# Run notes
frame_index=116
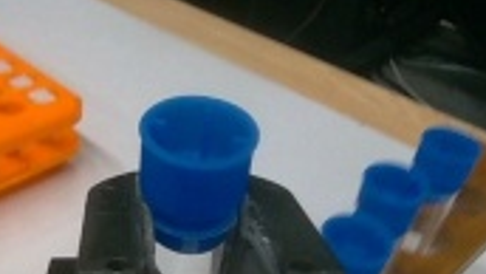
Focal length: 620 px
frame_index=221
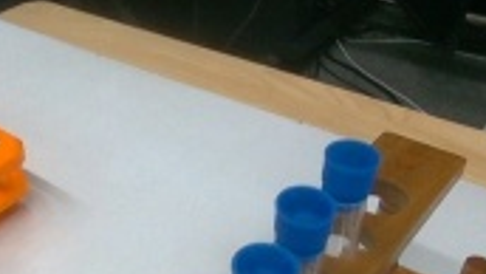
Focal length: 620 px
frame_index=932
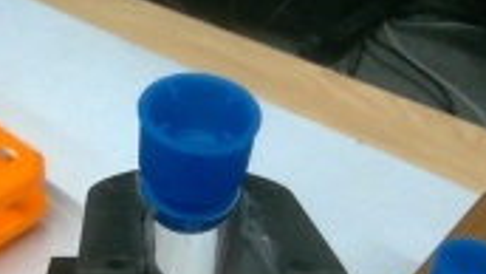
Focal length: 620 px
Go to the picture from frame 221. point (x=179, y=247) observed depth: 338 mm
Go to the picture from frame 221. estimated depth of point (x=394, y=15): 2253 mm
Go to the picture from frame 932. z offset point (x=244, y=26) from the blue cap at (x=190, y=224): 1601 mm
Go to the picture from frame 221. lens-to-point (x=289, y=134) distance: 439 mm
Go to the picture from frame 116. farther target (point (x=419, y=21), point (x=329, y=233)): Point (x=419, y=21)
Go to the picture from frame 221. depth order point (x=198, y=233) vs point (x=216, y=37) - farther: Point (x=216, y=37)
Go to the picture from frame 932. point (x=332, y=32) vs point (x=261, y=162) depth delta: 1332 mm
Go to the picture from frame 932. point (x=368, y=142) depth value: 438 mm
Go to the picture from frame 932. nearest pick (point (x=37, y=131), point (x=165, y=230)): Point (x=165, y=230)
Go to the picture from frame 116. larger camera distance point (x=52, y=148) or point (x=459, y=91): Point (x=459, y=91)
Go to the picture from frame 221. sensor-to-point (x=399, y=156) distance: 270 mm
